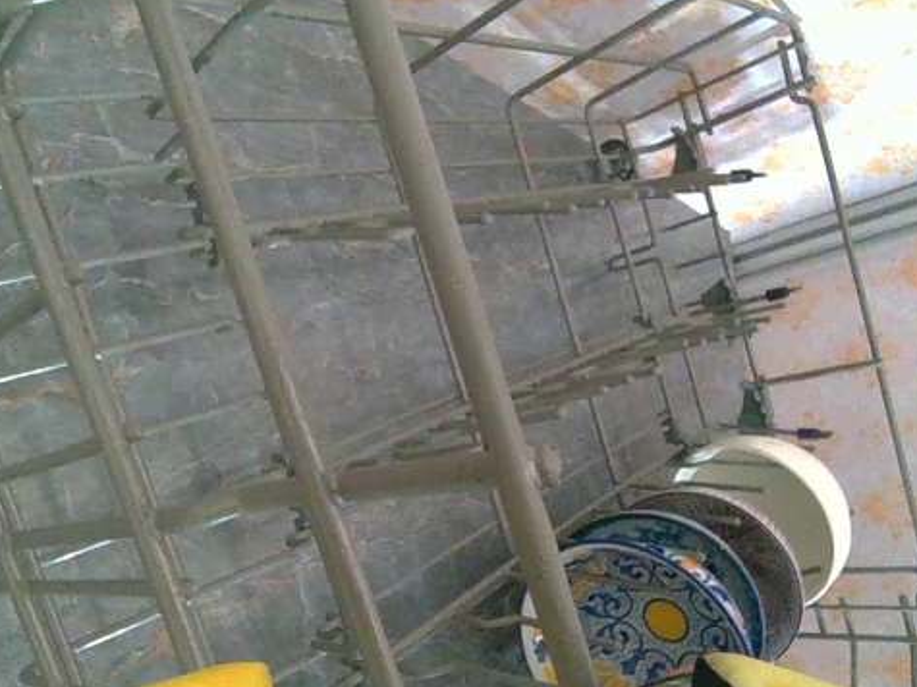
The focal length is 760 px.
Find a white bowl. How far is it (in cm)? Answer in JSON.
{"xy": [804, 504], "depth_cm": 45.1}
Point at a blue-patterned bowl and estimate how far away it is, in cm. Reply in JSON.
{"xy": [655, 610], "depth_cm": 38.9}
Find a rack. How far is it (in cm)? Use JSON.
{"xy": [147, 431], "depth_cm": 29.7}
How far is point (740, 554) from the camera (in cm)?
39.8
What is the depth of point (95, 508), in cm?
28.2
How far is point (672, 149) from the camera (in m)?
0.56
